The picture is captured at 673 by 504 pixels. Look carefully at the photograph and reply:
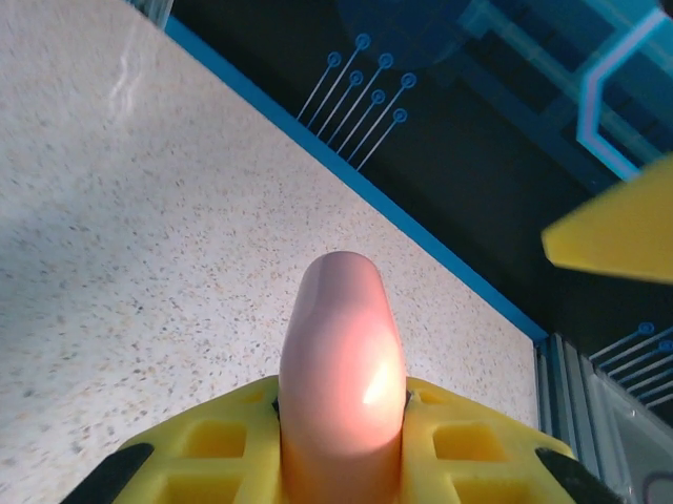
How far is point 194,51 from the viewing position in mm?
550

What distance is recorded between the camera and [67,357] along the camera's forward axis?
222 millimetres

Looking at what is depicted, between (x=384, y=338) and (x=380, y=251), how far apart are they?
390mm

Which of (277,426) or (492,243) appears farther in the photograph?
(492,243)

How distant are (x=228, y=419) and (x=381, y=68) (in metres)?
0.51

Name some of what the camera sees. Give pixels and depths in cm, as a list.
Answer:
- case (343, 363): 6.7 cm

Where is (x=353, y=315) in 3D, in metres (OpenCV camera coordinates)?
(0.003, 0.012, 0.074)

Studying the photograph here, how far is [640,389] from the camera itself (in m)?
0.57

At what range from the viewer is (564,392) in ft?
1.61

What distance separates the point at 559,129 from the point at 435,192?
0.16 metres

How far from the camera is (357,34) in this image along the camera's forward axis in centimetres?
49.5

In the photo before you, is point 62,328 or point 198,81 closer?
point 62,328

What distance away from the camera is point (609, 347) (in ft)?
1.83

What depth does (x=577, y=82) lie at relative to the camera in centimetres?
43.7

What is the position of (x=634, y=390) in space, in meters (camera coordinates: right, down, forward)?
(0.422, 0.197, 0.573)

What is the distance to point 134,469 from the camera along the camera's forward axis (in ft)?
0.20

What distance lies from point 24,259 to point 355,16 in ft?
1.42
